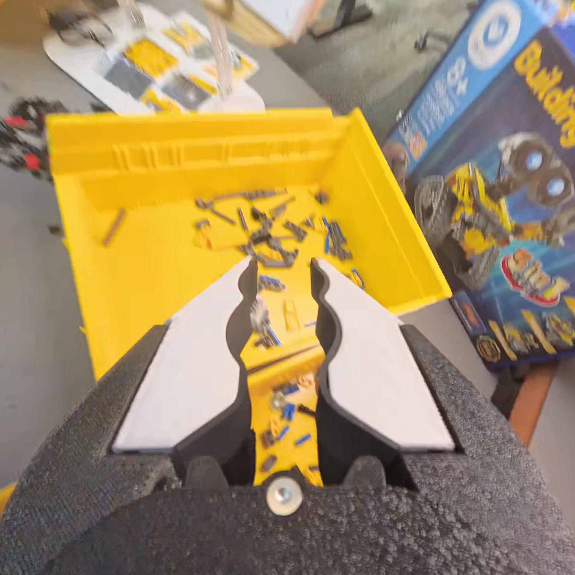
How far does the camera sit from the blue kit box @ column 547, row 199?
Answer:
approx. 28.1 cm
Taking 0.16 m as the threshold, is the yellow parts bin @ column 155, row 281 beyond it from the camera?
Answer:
yes
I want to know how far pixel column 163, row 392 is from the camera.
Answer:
approx. 7.3 cm
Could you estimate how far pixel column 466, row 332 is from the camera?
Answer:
approx. 40.3 cm
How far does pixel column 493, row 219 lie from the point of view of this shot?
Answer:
approx. 32.7 cm
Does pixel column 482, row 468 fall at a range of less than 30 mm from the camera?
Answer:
no
